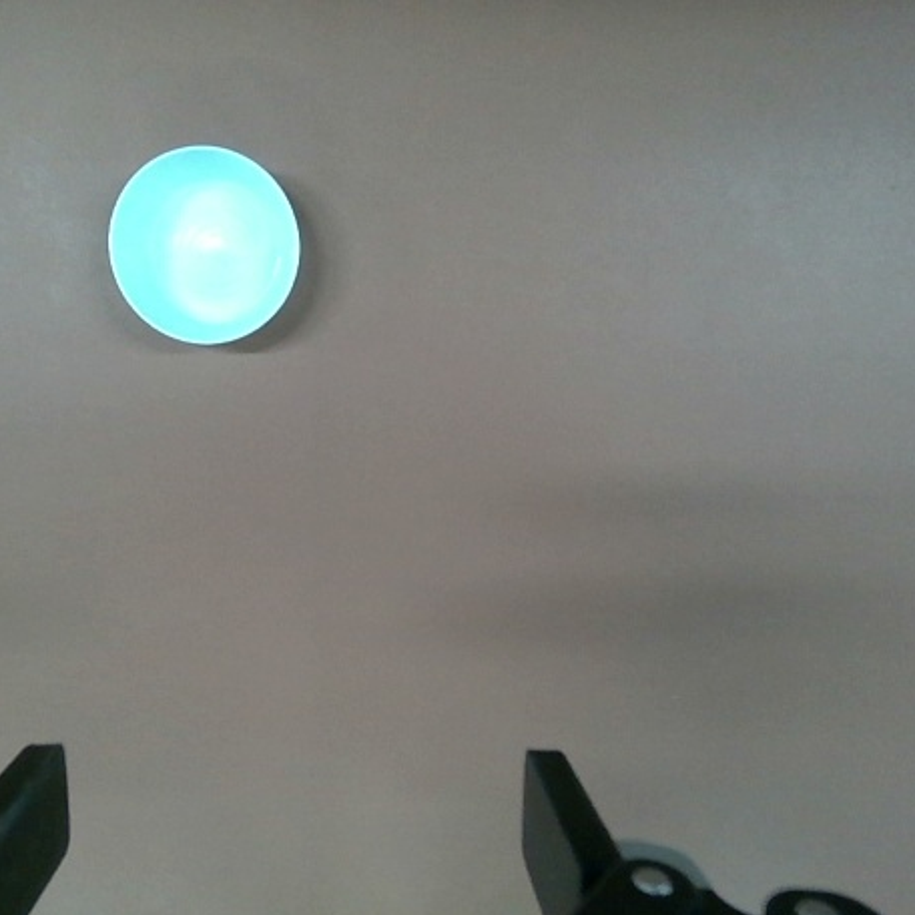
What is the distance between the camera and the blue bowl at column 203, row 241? 51.9 cm
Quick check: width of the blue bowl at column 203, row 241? 12.2 cm
